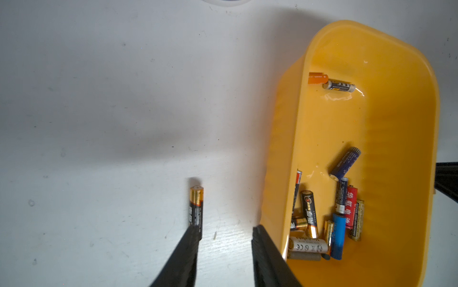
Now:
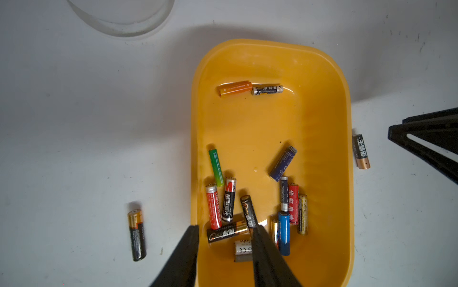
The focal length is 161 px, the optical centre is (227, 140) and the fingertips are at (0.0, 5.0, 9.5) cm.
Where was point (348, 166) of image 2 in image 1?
[429, 174]
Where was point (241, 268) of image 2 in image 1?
[294, 265]
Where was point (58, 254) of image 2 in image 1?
[108, 221]
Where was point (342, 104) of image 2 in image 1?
[431, 111]
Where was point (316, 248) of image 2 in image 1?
[372, 255]
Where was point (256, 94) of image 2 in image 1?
[328, 89]
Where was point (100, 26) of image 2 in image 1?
out of view
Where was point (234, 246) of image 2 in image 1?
[291, 241]
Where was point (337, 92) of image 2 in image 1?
[425, 98]
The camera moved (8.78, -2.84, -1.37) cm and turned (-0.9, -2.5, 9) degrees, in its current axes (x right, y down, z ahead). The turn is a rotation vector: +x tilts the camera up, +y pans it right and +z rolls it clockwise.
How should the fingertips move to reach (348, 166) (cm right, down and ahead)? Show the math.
Same point in image 1: (429, 174)
Lens distortion: small
Without the rotation = (429, 174) rotated by (0.9, 2.5, -9) degrees = (451, 139)
Disparity in x = 451 - 348 = 103 px
Pixels from centre = 451 - 227 = 224 px
Depth = (focal length · move right - pixels from centre · move ahead) / disparity = (161 · 8.78 - 224 · (-1.37)) / 103 = (1413.58 - (-306.88)) / 103 = 1720.46 / 103 = 16.7 cm
Right of the camera ≈ 12.6 cm
Down from the camera ≈ 2.5 cm
Offset = (right, down, depth) - fingertips = (12.6, 2.5, 16.7) - (0.0, 5.0, 9.5) = (12.6, -2.5, 7.2) cm
If I closed now, would that point be between the fingertips? no
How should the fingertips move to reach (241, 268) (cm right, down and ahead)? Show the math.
Same point in image 1: (294, 265)
Lens distortion: small
Without the rotation = (294, 265) rotated by (0.9, 2.5, -9) degrees = (320, 251)
Disparity in x = 320 - 241 = 79 px
Pixels from centre = 320 - 227 = 93 px
Depth = (focal length · move right - pixels from centre · move ahead) / disparity = (161 · 8.78 - 93 · (-1.37)) / 79 = (1413.58 - (-127.41)) / 79 = 1540.99 / 79 = 19.5 cm
Right of the camera ≈ 1.7 cm
Down from the camera ≈ 14.5 cm
Offset = (right, down, depth) - fingertips = (1.7, 14.5, 19.5) - (0.0, 5.0, 9.5) = (1.7, 9.5, 10.0) cm
If I closed now, would that point be between the fingertips? no
